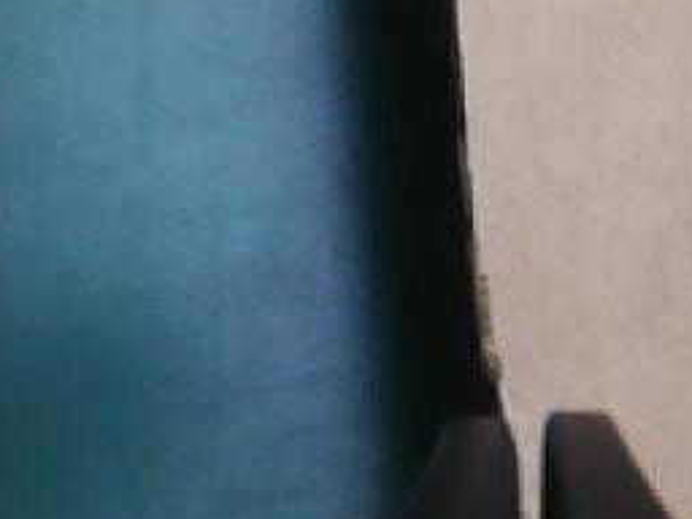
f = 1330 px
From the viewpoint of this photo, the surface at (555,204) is 24cm away.
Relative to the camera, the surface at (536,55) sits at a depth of 24cm.
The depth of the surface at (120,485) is 22cm.
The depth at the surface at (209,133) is 23cm.
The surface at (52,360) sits 22cm from the camera.
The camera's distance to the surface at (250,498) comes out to 23cm.
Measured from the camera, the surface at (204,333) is 23cm away.
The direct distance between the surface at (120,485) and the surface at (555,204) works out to 9cm.
